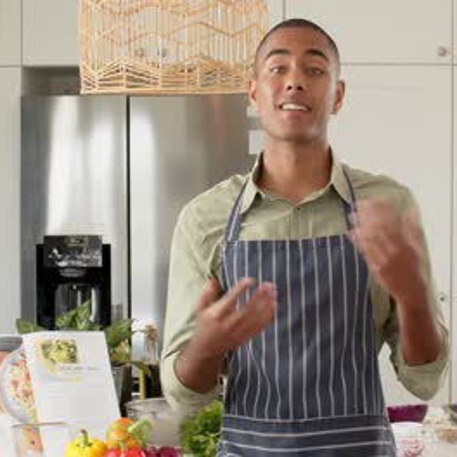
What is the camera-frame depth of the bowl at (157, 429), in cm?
252.2
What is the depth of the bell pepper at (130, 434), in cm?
212.9
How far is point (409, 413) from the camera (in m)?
2.684
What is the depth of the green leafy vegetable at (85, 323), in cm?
268.0
